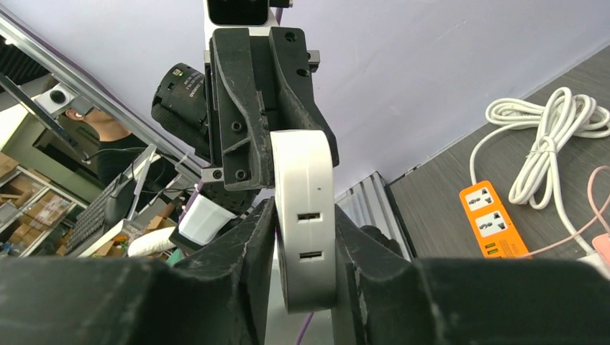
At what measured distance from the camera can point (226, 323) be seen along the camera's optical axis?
66 mm

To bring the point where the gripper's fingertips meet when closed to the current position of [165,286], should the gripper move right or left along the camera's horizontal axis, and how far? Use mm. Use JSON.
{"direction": "left", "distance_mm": 16}

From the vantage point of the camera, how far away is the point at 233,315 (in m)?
0.07

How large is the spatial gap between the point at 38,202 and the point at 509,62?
449.2 centimetres

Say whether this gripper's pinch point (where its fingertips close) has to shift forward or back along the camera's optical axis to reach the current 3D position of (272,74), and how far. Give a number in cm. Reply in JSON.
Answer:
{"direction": "forward", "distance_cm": 4.4}

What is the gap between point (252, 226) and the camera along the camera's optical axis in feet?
0.36

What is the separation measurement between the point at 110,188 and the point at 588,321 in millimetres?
759

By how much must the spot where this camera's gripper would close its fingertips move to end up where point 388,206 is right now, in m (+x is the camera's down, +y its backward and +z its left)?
(0.050, -0.482, -0.169)

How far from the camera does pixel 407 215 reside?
0.58m

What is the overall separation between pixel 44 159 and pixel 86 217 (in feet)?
12.04

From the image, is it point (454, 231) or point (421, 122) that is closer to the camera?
point (454, 231)

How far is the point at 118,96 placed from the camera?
2.041ft

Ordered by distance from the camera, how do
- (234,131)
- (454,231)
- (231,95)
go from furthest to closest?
(454,231)
(234,131)
(231,95)

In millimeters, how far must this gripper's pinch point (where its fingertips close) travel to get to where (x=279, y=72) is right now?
81

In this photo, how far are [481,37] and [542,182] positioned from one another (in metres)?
0.30

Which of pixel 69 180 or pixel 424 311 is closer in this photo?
pixel 424 311

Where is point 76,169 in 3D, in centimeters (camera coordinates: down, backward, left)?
(-5.0, -361.7, 270.3)

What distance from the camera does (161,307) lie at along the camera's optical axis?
0.04 metres

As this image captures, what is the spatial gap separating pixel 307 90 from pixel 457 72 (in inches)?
21.85

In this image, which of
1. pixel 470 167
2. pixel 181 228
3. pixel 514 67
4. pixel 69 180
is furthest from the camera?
pixel 69 180

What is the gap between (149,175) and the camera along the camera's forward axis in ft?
2.29

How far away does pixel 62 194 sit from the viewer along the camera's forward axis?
353.8cm

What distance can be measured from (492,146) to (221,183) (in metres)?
0.48

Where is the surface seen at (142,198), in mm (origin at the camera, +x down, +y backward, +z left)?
(59, -728, 388)

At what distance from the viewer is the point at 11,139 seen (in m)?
3.26

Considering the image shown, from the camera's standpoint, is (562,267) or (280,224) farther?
(280,224)

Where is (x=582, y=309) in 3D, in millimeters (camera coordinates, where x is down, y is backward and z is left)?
(14, -31, -27)
